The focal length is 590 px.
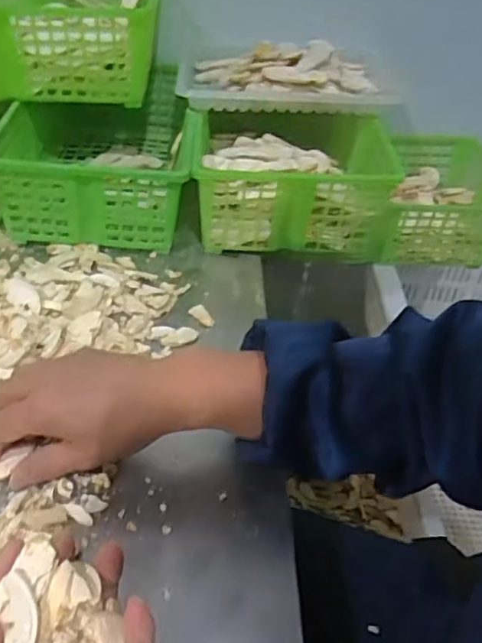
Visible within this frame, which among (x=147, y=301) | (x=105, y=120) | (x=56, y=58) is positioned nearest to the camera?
(x=147, y=301)

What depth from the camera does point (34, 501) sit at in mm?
407

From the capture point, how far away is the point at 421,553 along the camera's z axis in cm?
54.2

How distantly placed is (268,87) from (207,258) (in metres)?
0.23

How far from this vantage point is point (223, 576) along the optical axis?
389 mm

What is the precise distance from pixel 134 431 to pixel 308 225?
1.170ft

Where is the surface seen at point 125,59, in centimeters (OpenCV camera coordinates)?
(-13.5, -30.1, 68.4)

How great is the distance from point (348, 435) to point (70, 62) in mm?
542

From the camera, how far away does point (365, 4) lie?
838 millimetres

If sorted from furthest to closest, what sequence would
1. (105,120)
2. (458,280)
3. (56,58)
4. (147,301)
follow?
(458,280)
(105,120)
(56,58)
(147,301)

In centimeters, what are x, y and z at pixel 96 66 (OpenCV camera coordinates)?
(-17.0, -29.5, 68.7)

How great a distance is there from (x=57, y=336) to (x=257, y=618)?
0.29 metres

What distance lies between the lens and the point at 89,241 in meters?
0.66

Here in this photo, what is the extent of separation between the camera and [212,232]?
0.67m

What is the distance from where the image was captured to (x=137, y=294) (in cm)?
60.0

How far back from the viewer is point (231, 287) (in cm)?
64.2

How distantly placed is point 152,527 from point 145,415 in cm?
8.3

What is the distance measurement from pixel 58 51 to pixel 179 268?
0.943ft

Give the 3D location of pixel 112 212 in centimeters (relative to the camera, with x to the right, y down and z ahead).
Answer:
(-13.7, -11.5, 62.3)

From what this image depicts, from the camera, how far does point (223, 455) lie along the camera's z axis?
1.575 feet

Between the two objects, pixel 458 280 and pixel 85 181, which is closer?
pixel 85 181

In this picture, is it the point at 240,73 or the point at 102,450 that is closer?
the point at 102,450

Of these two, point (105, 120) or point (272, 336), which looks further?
point (105, 120)
